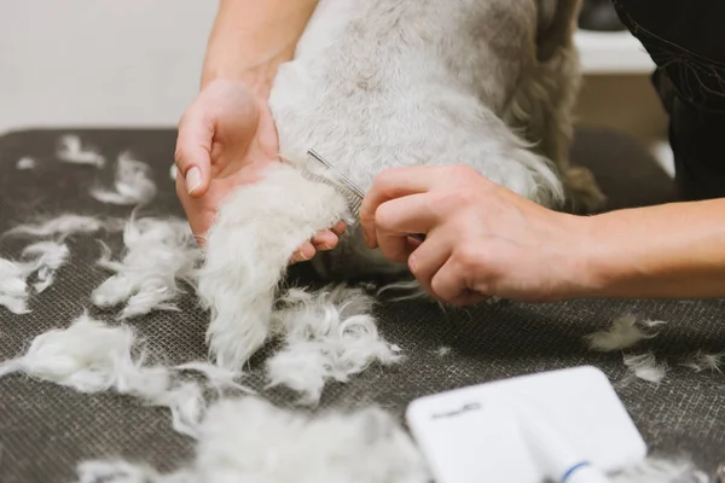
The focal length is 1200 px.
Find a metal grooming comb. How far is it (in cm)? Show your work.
Location: (337, 184)
Endpoints: (307, 159), (422, 240)
Size in pixels = sqrt((422 - 307)^2 + (240 - 159)^2) = 141 px
Real size ≈ 8.0 cm
Distance from the camera = focal length * real size / size in pixels = 1200 * 8.0 / 141 = 68.1 cm
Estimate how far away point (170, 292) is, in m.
0.705
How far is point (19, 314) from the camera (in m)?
0.694
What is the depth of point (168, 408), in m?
0.607
